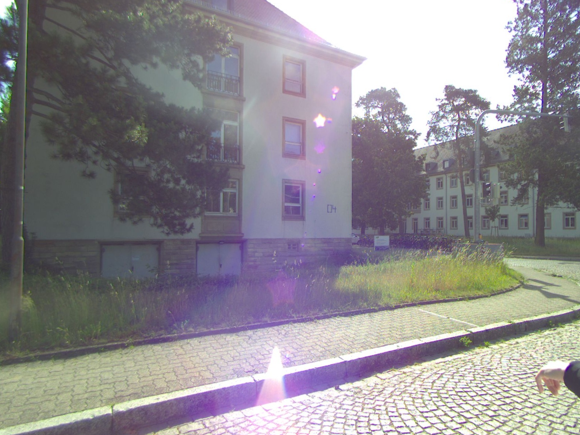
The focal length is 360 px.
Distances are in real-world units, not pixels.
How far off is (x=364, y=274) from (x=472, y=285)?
2.63 m

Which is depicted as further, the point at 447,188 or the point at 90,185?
the point at 447,188

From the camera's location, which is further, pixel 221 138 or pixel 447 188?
pixel 447 188

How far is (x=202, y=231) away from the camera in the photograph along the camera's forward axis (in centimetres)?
1835

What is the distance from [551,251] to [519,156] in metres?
6.81

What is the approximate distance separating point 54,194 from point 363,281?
14109mm

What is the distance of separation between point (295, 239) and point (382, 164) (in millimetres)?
15665

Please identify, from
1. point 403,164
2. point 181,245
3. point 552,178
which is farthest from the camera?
point 403,164

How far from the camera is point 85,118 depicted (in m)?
6.80

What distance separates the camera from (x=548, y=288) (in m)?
9.05

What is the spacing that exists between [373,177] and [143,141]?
28.7 meters

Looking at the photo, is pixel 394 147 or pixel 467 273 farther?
pixel 394 147

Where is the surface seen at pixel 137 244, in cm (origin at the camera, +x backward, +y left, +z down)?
(-1739, 715, 124)

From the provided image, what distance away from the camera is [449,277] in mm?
8584

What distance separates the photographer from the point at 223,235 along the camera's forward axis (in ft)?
62.2

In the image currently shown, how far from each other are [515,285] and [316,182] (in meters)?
13.6

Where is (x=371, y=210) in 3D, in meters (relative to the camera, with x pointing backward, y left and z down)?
(-37.10, -8.46, -0.64)

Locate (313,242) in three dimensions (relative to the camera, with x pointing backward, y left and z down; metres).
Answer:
(-21.47, -1.39, 1.44)

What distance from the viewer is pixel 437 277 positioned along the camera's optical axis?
28.0 feet

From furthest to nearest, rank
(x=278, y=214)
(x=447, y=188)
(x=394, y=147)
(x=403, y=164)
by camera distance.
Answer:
1. (x=447, y=188)
2. (x=394, y=147)
3. (x=403, y=164)
4. (x=278, y=214)

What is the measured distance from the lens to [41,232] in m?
15.4

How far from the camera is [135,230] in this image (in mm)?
17011

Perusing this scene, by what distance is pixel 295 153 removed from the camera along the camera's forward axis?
21.0 meters
